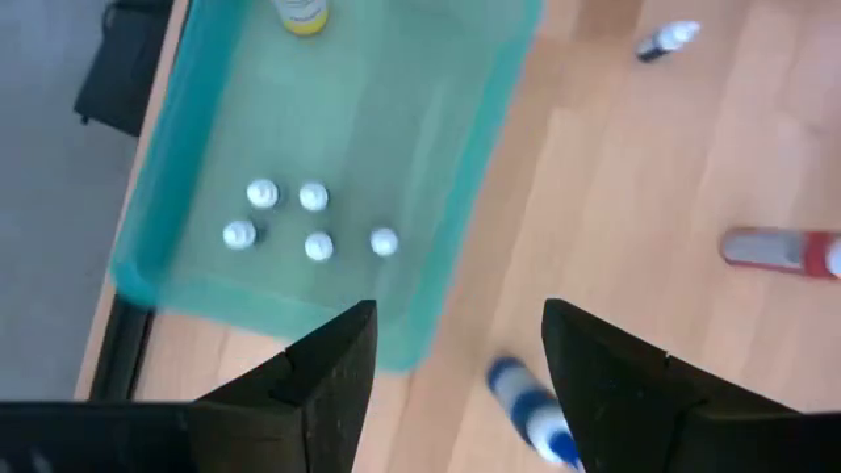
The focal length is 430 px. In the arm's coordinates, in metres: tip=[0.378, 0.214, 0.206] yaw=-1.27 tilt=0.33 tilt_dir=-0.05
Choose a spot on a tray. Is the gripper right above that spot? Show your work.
Tray: at (381, 158)
Spot straight below the gripper: (406, 255)
Error right in the picture ≈ -0.018 m
Error up in the picture ≈ 0.071 m
Picture right, in the arm's axes = (cos(yaw), sin(yaw)) = (cos(-1.27), sin(-1.27)) = (0.296, -0.955)
Picture up, in the arm's axes = (-sin(yaw), cos(yaw)) = (0.955, 0.296)
Move = error right · picture right + error up · picture up = -0.018 · (0.296, -0.955) + 0.071 · (0.955, 0.296) = (0.062, 0.038) m
Goal = tip + move = (0.378, 0.214) + (0.062, 0.038) = (0.440, 0.252) m
Length of the move = √(0.062² + 0.038²) = 0.073 m
Lined up (within 0.02 m)? 0.073 ≥ 0.02, so no
